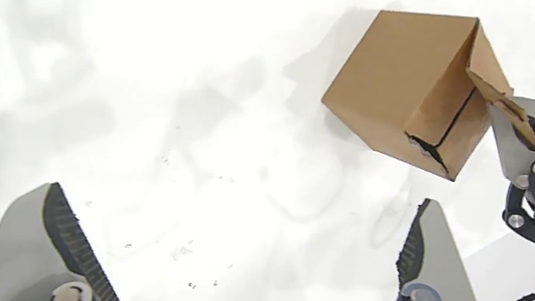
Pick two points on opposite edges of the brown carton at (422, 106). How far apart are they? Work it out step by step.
True size ≈ 13.1 cm
Edge pixels: (378, 13), (456, 176)
Size in the image = √((456 − 378)² + (176 − 13)²) = 181 px
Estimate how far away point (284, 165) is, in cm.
29.7
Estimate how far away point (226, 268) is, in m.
0.312
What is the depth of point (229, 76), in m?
0.243
